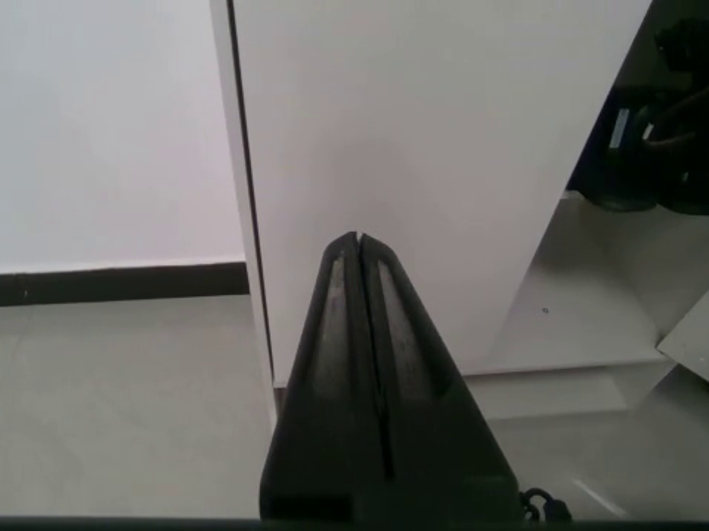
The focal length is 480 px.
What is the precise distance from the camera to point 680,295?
23.20 inches

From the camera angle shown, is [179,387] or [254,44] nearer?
[254,44]

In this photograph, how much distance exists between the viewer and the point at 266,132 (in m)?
0.304

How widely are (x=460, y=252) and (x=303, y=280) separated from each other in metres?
0.135

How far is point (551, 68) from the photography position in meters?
0.305

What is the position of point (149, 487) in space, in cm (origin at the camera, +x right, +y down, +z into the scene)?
(-25.5, 27.7, 57.0)

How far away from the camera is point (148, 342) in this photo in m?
0.693

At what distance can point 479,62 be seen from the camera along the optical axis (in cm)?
29.6

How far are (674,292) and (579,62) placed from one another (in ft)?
1.356

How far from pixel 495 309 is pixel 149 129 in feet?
1.459

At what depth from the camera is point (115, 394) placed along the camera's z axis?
0.640m

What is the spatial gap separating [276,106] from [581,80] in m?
0.193

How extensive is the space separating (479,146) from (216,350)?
1.655ft

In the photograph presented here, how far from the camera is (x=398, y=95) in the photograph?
0.991 feet

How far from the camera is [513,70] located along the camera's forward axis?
0.991ft

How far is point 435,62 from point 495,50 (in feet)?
0.120

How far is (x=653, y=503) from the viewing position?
24.78 inches

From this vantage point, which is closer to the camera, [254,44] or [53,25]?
[254,44]

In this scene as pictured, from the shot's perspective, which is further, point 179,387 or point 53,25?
point 179,387

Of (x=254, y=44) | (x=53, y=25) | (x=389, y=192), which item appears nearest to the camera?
(x=254, y=44)

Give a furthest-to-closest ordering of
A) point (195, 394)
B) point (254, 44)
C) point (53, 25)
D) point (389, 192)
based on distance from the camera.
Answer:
point (195, 394) → point (53, 25) → point (389, 192) → point (254, 44)

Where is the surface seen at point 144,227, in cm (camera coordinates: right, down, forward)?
(-29.8, -5.3, 65.5)

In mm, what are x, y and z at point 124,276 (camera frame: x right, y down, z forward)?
(-347, 17, 696)
